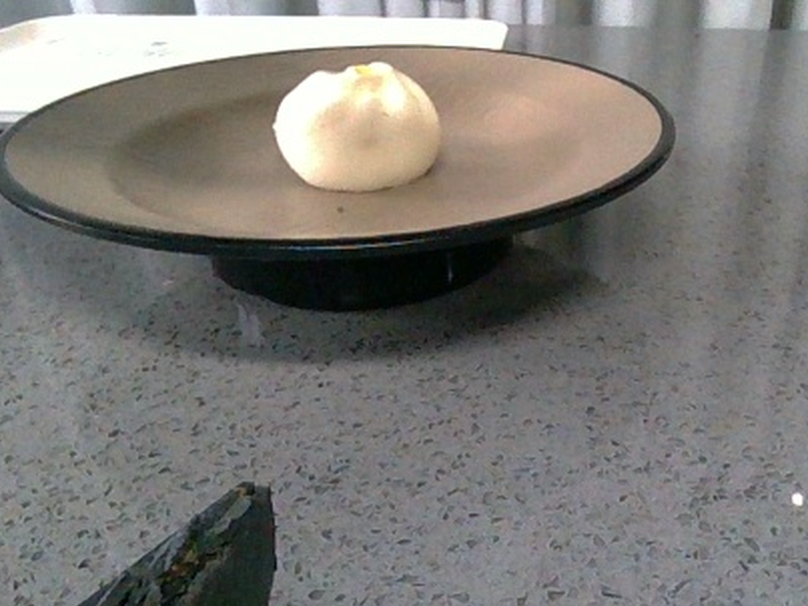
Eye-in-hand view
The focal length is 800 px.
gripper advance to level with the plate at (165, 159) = 0.21 m
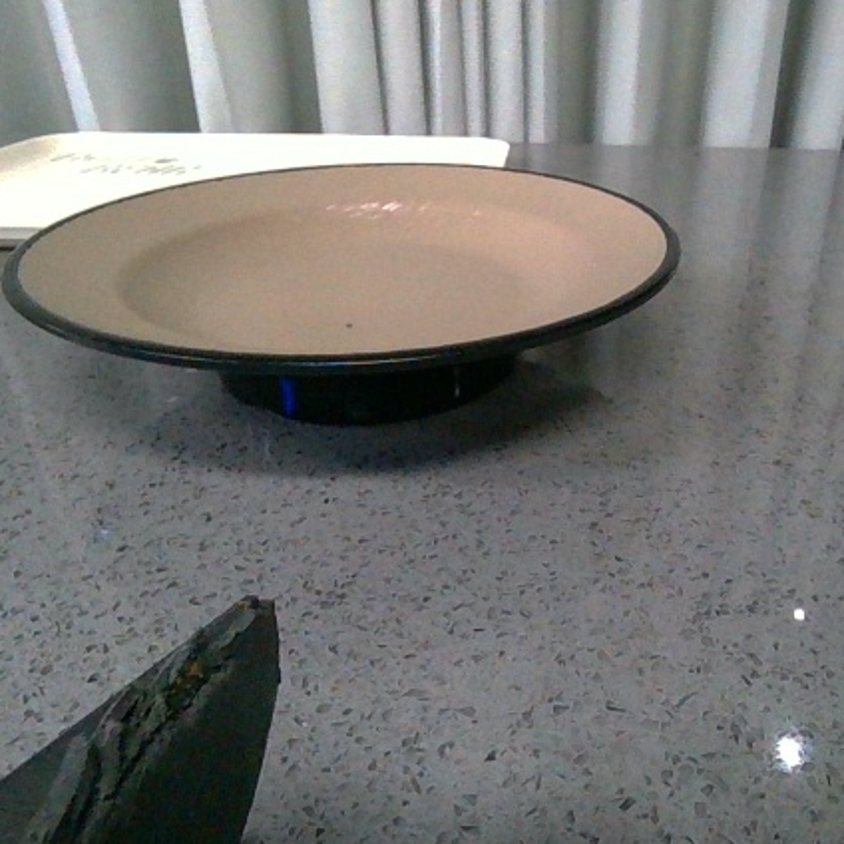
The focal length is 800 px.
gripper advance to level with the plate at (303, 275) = 0.24 m
